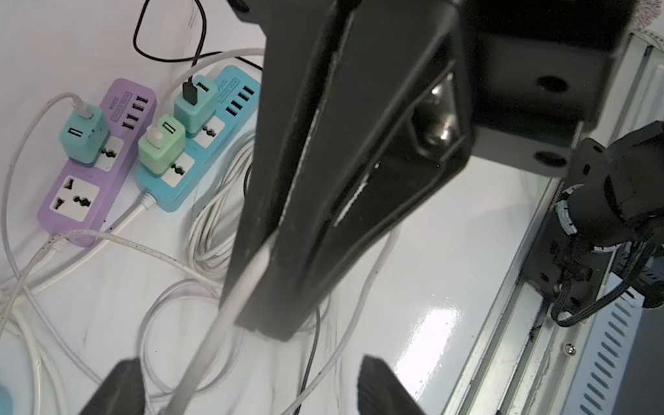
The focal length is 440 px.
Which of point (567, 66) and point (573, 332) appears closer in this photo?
point (567, 66)

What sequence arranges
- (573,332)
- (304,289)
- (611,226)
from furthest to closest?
(573,332) > (611,226) > (304,289)

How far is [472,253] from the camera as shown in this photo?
1.631 feet

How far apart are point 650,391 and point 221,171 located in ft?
1.49

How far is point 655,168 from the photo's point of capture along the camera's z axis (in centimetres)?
41.9

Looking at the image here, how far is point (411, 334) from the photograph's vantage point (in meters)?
0.45

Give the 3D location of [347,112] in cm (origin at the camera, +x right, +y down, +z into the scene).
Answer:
(0.3, -2.0, 9.6)

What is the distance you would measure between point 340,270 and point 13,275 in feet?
1.23

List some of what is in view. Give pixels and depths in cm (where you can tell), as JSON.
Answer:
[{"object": "purple power strip", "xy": [94, 171], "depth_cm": 37.8}, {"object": "thin white charging cable", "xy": [216, 333]}, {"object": "teal power strip", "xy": [209, 137], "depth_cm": 42.1}]

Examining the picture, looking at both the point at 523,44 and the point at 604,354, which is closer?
the point at 523,44

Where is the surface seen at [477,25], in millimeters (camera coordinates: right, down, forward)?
(34, -41, 107)

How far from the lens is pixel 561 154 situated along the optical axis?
12.6 cm

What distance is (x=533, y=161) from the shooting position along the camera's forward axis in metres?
0.13

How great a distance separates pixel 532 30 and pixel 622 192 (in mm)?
395

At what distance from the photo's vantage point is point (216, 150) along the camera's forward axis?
0.43 m

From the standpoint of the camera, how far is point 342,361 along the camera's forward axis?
426 mm

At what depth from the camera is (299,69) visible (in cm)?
10.2
